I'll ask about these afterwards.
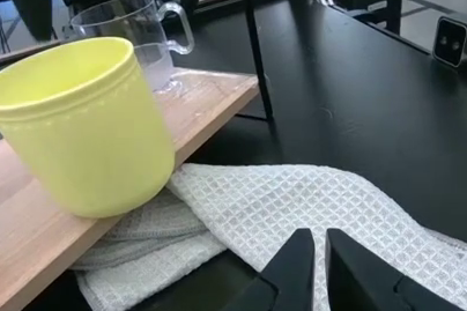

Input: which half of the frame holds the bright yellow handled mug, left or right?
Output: Left
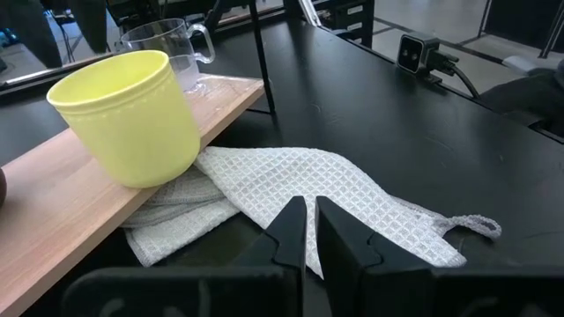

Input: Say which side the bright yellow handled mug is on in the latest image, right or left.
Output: Left
